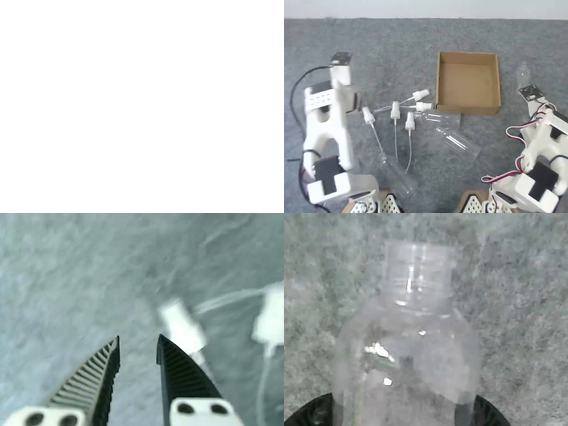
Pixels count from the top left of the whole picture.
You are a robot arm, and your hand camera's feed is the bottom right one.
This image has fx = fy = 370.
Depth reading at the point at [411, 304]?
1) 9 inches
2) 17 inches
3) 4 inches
3
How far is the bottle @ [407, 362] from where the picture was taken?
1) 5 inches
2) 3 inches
1
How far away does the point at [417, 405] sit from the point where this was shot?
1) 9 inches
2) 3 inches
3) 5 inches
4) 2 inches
3
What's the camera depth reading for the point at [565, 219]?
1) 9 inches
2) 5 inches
2
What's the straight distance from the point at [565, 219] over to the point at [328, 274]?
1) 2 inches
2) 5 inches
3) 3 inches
3
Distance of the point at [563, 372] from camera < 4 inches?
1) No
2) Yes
1
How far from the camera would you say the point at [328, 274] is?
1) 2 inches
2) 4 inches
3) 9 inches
2
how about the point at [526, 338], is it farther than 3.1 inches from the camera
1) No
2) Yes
2
